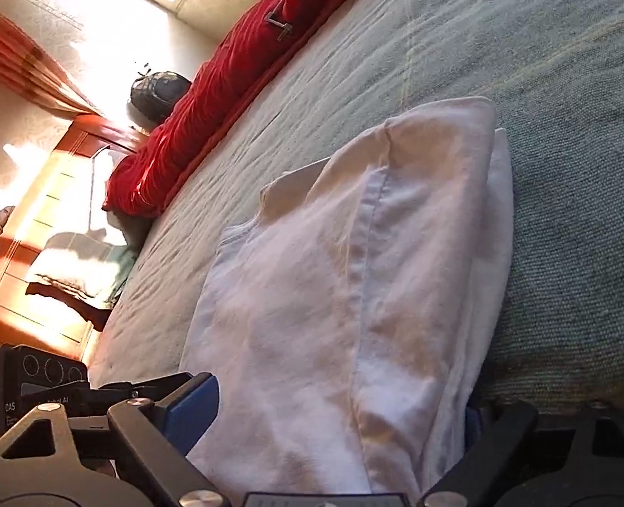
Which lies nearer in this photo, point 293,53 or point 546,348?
point 546,348

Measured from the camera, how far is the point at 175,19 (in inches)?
93.44

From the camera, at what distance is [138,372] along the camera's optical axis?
0.456m

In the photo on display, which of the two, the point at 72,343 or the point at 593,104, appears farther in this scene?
the point at 72,343

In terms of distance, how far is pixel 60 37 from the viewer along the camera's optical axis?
178.5cm

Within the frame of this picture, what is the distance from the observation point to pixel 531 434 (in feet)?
0.232

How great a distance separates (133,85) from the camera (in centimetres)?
196.2

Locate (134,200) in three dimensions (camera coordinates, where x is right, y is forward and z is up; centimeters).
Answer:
(-60.1, 131.1, 18.6)

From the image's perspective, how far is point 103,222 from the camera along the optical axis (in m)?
1.386

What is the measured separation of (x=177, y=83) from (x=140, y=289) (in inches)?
61.17

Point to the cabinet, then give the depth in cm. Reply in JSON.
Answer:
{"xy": [22, 264], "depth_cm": 129.5}

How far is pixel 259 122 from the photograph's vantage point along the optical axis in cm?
56.5

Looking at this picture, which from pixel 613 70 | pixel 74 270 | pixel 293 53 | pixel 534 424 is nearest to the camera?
pixel 534 424

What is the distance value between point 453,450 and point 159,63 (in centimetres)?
255.8

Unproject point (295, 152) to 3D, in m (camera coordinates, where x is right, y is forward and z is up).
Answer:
(-0.013, 0.319, 0.080)

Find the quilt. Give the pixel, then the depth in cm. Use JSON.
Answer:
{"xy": [239, 52], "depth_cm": 80.0}

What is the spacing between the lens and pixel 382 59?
26.9 cm

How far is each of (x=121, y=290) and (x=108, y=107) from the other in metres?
1.079

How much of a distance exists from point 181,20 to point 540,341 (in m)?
2.978
